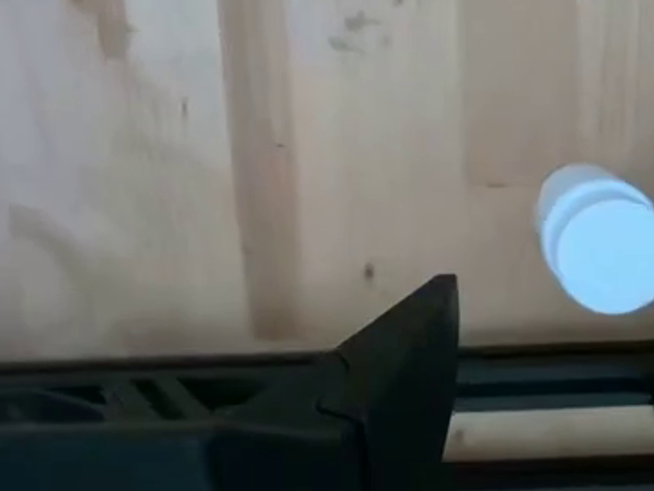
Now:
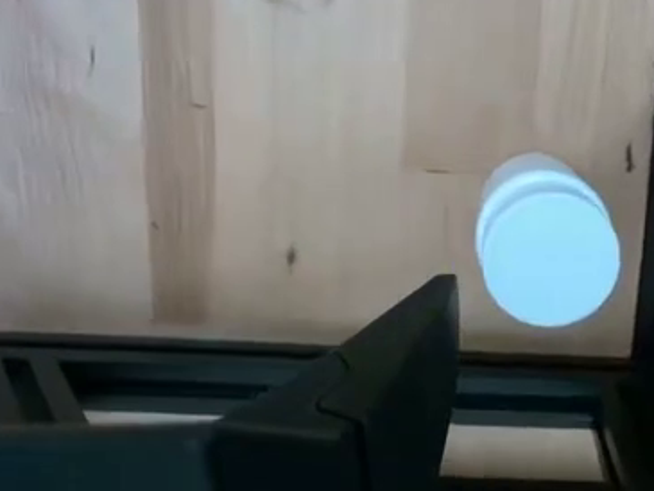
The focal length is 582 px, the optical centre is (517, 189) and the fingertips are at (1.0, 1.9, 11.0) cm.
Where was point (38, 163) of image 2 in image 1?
[144, 207]
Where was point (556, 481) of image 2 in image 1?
[623, 455]
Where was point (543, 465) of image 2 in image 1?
[612, 441]
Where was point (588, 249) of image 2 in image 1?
[641, 246]
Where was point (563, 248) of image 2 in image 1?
[625, 247]
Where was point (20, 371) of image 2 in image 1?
[148, 390]
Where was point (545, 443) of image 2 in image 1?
[612, 421]
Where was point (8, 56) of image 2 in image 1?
[113, 117]
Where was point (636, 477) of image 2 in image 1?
out of view
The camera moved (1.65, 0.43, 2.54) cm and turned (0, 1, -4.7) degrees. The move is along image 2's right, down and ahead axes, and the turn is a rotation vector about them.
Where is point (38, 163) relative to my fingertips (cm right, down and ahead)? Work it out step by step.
Same point in image 1: (144, 207)
Lens distortion: small
With the camera's turn undone = (144, 207) rotated by (0, -1, 4.7) degrees = (129, 176)
Parallax in x = 129 − 38 = 91 px
Pixels from centre = 129 − 517 = -388 px
Depth = (focal length × move right − pixels from centre × move ahead) / parallax = (582 × 1.65 − (-388) × 2.54) / 91 = (960.3 − (-985.52)) / 91 = 1945.82 / 91 = 21.4 cm
Right of the camera ≈ -17.9 cm
Down from the camera ≈ -0.9 cm
From the fingertips = (right, down, depth) − fingertips = (-17.9, -0.9, 21.4) − (1.0, 1.9, 11.0) = (-18.9, -2.8, 10.4) cm
If I closed now, would that point be between the fingertips? no
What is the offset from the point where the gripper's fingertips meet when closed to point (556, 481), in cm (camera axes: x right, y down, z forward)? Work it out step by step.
Same point in image 1: (623, 455)
Lens distortion: small
With the camera's turn undone = (623, 455) rotated by (0, -1, 4.7) degrees = (590, 462)
Parallax in x = 590 − 556 = 34 px
Pixels from centre = 590 − 517 = 73 px
Depth = (focal length × move right − pixels from centre × move ahead) / parallax = (582 × 1.65 − 73 × 2.54) / 34 = (960.3 − 185.42) / 34 = 774.88 / 34 = 22.8 cm
Right of the camera = (x − centre x) × depth / focal length = (556 − 517) × 22.8 / 582 = 1.5 cm
Down from the camera = (y − centre y) × depth / focal length = (481 − 189) × 22.8 / 582 = 11.4 cm
From the fingertips = (right, down, depth) − fingertips = (1.5, 11.4, 22.8) − (1.0, 1.9, 11.0) = (0.5, 9.5, 11.8) cm
If I closed now, would that point be between the fingertips? no
